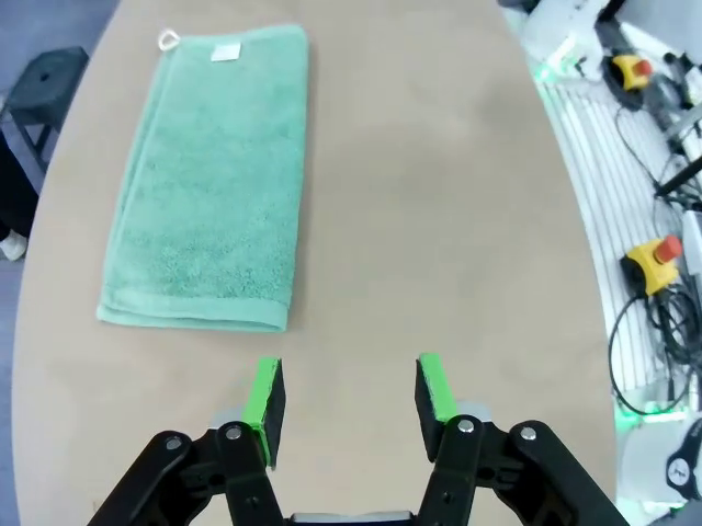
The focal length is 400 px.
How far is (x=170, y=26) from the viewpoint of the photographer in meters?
0.414

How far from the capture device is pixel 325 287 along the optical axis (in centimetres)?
33.7

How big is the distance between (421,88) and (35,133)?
153.7cm

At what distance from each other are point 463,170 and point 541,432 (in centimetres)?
34.3

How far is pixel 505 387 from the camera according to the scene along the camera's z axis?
1.087 feet

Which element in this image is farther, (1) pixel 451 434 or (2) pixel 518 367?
(2) pixel 518 367

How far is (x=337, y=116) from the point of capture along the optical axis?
0.395 m

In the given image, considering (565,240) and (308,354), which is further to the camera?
(565,240)

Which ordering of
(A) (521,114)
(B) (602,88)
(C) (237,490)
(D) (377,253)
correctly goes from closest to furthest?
(C) (237,490)
(D) (377,253)
(A) (521,114)
(B) (602,88)

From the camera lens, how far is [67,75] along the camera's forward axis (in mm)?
892

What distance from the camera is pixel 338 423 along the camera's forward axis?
30.3 centimetres

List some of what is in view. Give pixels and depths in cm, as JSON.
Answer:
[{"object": "towel", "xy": [210, 176], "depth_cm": 35.3}]

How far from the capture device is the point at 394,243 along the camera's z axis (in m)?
0.359

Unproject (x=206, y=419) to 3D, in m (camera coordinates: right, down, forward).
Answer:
(-0.114, 0.119, 0.289)

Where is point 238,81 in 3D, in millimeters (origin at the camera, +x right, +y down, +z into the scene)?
(-122, -207, 392)

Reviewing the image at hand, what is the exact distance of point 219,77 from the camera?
0.392 m

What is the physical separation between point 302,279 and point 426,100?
0.834 feet

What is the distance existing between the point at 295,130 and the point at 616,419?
0.587 m
